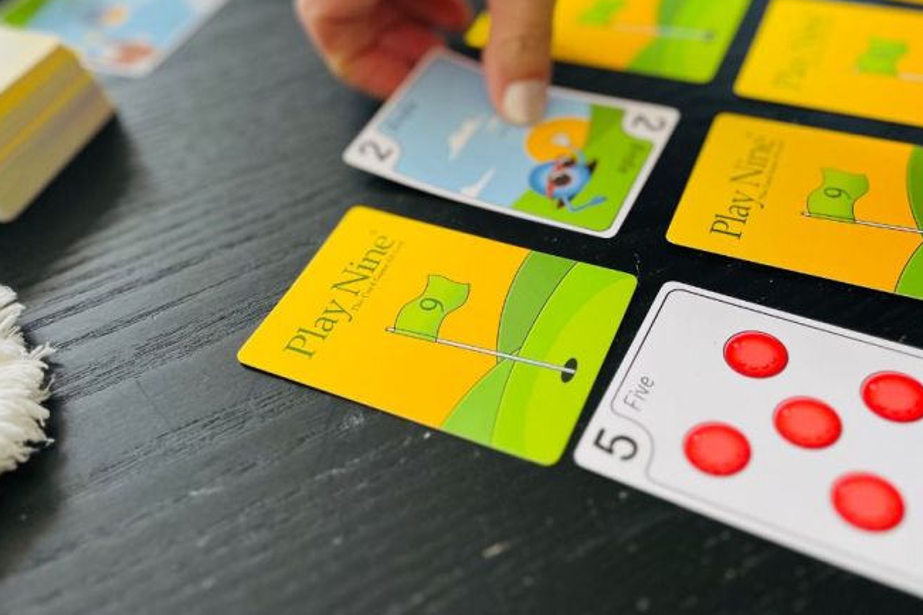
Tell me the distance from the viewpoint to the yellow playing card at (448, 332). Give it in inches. The camera is 15.1 inches from the yellow playing card at (448, 332).
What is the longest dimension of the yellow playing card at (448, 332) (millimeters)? Around 85 millimeters, longest side.
